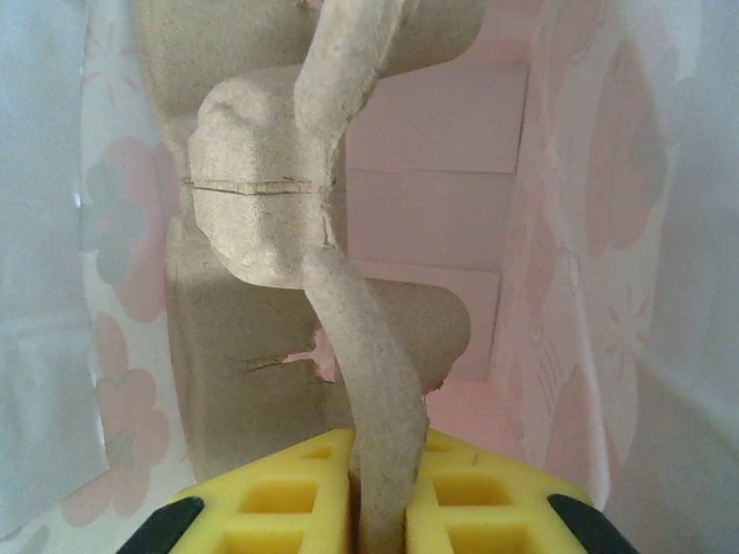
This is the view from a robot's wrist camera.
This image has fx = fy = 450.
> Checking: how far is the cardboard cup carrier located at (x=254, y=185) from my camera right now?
Around 7.6 cm
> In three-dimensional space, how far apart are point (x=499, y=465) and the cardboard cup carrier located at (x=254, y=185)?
Around 6.1 cm
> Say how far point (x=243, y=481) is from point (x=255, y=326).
Around 6.2 cm
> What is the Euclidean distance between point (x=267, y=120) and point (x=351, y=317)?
Around 3.6 cm
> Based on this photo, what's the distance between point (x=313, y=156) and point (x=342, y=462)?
Around 5.1 cm
